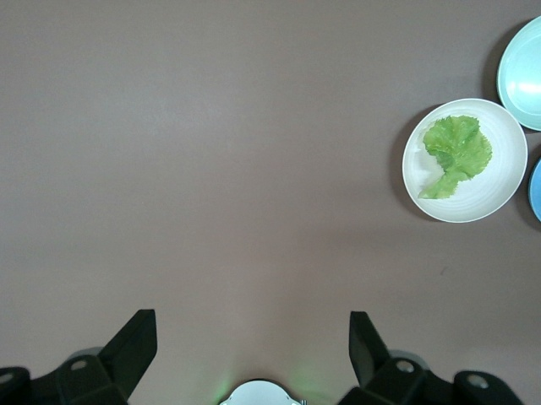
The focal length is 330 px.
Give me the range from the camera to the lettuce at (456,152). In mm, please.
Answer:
600 millimeters
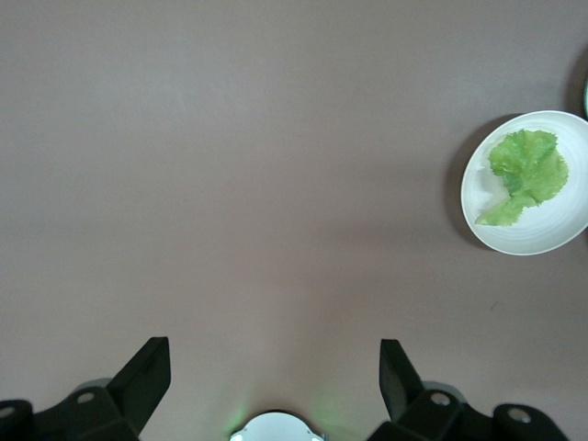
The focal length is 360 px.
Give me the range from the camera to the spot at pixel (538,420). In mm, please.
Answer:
94 millimeters
